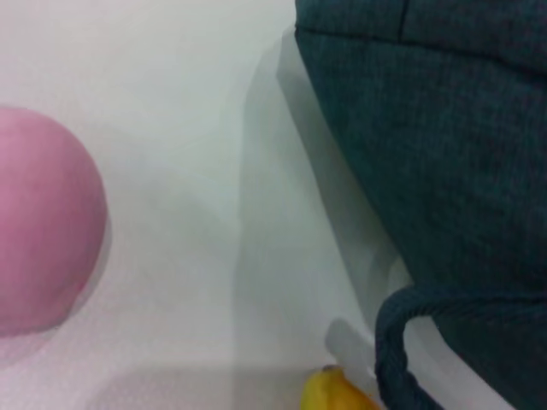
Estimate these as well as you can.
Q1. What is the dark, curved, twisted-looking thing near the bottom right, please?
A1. A piece of cord or rope

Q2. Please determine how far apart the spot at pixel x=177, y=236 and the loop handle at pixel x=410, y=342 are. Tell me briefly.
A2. I'd say 5.1 inches.

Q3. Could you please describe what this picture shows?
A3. A blurry close-up of a white surface with a smooth, rounded pink object on the left, a dark teal fabric item with a cord on the right, and part of a small yellow object at the bottom.

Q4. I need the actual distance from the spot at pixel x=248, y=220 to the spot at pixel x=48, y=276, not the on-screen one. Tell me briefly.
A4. It's about 3.5 inches.

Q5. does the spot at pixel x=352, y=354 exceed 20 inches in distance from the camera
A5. No.

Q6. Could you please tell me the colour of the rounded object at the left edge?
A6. Pink

